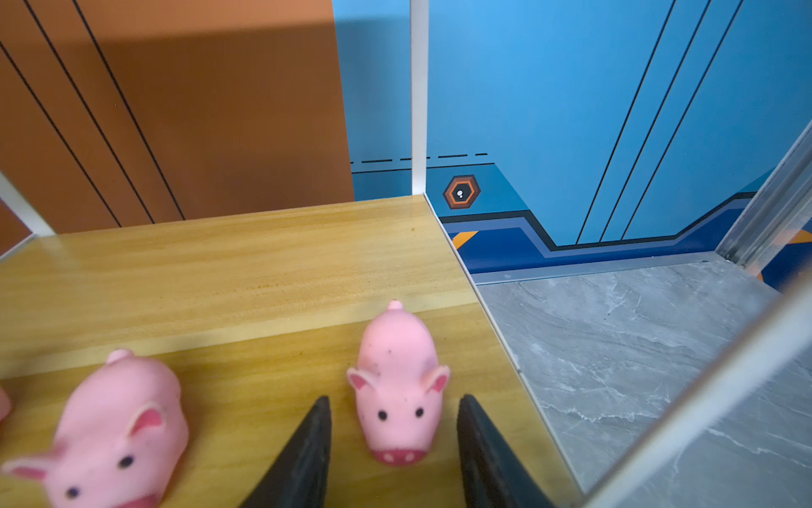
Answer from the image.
The pink pig located at (399, 379): offset from the fingertips, in the hand frame (inches)? -> right: 0.1, up: 0.7, back: 0.1
